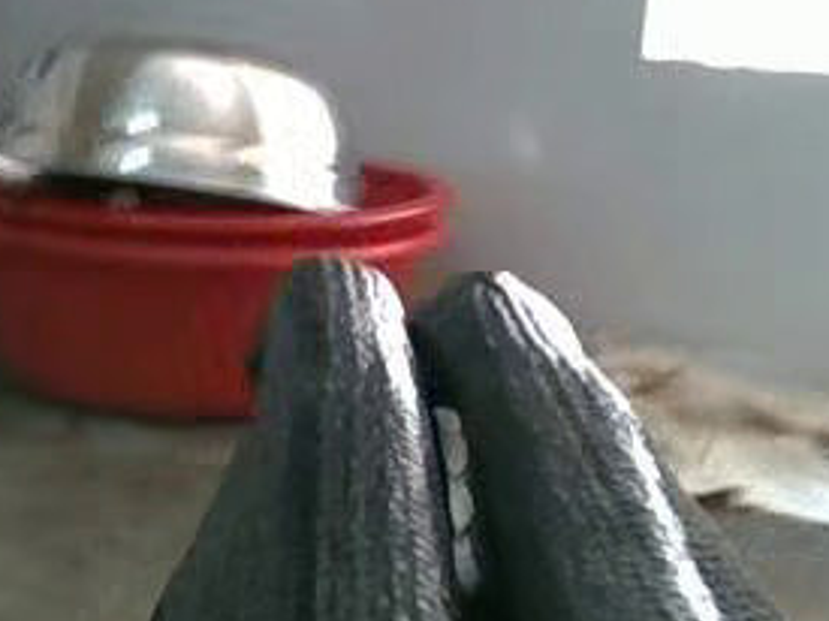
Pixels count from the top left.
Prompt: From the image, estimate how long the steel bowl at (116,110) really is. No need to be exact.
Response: approximately 7 inches

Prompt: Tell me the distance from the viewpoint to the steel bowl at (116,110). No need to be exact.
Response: approximately 24 inches

